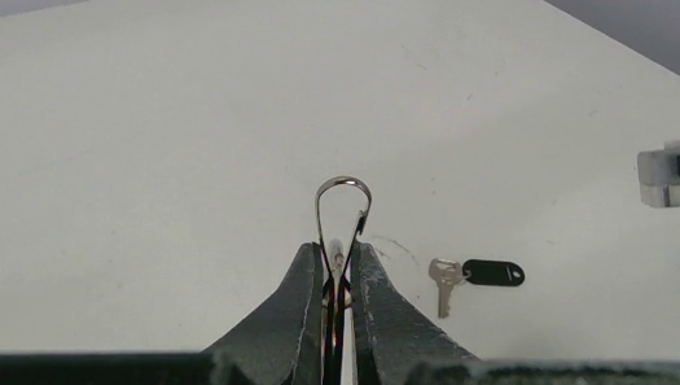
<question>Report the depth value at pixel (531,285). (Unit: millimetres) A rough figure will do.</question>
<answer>417 mm.</answer>
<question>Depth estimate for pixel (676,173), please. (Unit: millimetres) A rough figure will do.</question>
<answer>211 mm.</answer>
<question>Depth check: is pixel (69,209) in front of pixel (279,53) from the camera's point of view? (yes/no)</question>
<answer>Yes.</answer>
